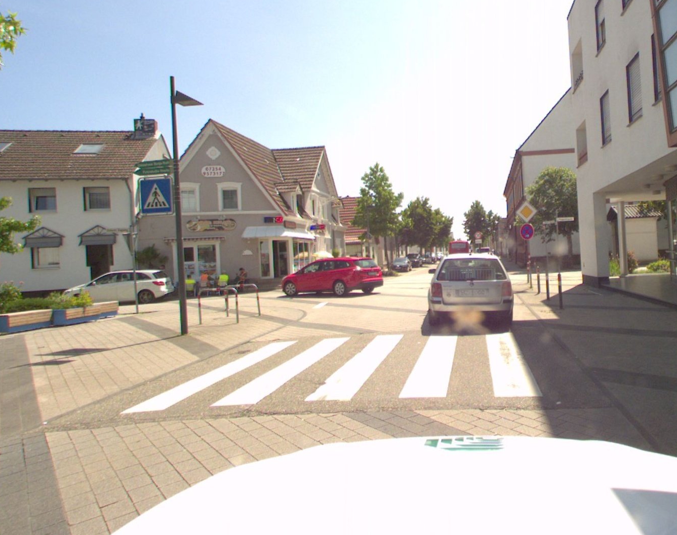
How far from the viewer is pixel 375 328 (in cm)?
1017

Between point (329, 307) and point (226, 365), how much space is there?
7.57 meters

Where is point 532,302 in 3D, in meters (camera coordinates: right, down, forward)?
(5.23, 0.96, 12.54)

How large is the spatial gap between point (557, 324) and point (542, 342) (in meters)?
1.67

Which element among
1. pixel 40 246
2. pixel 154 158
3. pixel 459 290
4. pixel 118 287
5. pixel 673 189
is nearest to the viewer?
pixel 459 290

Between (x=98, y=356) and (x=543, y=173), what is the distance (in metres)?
27.9

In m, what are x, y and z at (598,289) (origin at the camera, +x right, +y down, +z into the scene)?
(8.20, 0.73, 14.19)

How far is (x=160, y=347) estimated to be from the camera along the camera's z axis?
10349 millimetres

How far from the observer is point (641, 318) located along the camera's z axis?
27.3 feet

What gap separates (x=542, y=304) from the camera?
39.2ft

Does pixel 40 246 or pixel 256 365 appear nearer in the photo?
pixel 256 365

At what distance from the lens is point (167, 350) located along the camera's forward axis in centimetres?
987

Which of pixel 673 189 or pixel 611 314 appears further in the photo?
pixel 673 189

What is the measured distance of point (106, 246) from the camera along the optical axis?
30972 millimetres

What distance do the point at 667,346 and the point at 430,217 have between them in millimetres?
59226

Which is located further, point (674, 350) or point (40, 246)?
point (40, 246)

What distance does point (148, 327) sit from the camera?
13845 millimetres

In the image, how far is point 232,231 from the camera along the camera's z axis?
29041 millimetres

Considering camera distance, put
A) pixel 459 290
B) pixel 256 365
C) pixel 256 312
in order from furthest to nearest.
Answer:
pixel 256 312
pixel 459 290
pixel 256 365

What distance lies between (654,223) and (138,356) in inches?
1212

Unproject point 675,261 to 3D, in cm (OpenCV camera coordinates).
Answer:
(950, -13, 1219)

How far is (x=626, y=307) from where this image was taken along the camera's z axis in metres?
9.73

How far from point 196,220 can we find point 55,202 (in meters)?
6.72
